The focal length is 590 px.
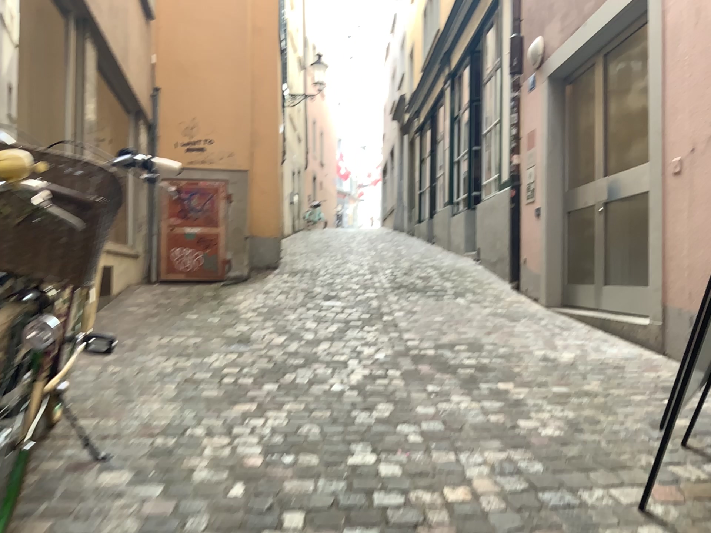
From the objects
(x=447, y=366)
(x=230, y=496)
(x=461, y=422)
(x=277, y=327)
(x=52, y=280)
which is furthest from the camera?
(x=277, y=327)

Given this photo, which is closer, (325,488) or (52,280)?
(52,280)

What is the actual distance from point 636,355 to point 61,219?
345 centimetres

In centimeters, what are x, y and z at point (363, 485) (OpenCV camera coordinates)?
(5, 73, 197)

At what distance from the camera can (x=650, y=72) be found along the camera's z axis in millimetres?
3891

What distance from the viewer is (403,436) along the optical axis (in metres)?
2.42

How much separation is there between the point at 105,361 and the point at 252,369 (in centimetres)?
85

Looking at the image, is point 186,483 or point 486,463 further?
point 486,463

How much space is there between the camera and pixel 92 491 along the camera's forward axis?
6.22 feet

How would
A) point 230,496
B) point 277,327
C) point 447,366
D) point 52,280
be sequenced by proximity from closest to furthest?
1. point 52,280
2. point 230,496
3. point 447,366
4. point 277,327

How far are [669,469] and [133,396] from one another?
2263 millimetres

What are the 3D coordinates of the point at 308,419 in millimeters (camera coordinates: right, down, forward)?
(-180, 662, 2584)

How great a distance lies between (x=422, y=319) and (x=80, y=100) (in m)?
3.02

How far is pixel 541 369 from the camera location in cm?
341

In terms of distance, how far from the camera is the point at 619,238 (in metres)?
4.41

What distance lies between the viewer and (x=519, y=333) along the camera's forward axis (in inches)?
173

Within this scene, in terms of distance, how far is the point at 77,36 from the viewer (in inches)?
161

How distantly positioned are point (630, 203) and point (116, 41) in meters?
4.19

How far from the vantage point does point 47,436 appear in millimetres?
2318

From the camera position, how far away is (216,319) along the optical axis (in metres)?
4.73

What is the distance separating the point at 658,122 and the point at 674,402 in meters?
2.42

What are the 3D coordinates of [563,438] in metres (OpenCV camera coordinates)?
(0.86, 0.69, 2.38)
